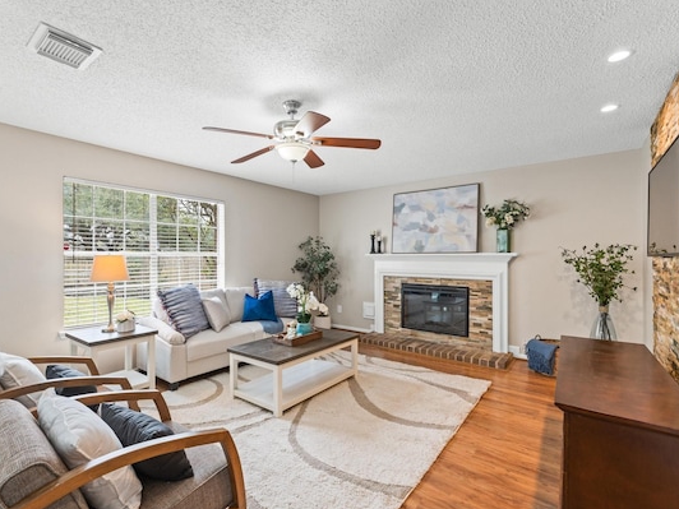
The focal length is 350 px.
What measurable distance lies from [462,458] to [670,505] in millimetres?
1115

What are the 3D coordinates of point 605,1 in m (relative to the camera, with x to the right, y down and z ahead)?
(1.23, -1.17, 1.68)

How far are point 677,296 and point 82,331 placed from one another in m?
4.77

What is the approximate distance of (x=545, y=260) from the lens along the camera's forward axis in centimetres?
445

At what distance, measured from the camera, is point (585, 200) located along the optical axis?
4260mm

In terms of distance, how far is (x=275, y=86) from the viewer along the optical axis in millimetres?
2362

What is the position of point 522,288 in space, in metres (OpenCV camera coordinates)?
(2.34, 0.45, 4.59)

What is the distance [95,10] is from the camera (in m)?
1.62

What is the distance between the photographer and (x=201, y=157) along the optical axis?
4.02m

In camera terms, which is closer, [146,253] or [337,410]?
[337,410]

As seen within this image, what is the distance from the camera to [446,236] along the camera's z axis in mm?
5081

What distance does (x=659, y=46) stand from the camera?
6.66 ft

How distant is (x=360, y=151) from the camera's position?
12.8 feet

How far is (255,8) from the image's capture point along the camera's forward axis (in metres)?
1.63

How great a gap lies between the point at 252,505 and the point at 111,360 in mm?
2718

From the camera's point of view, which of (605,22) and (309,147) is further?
(309,147)

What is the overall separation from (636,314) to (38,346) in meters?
6.13

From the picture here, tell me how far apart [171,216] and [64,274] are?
1371mm

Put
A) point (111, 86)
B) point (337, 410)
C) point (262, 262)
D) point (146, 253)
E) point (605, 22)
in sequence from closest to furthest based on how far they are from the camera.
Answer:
point (605, 22)
point (111, 86)
point (337, 410)
point (146, 253)
point (262, 262)

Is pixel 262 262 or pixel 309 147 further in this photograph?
pixel 262 262

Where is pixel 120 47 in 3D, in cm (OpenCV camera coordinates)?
(-124, -117, 191)

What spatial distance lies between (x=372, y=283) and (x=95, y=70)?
4.69 m

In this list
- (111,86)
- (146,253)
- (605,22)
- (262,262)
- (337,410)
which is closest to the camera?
(605,22)
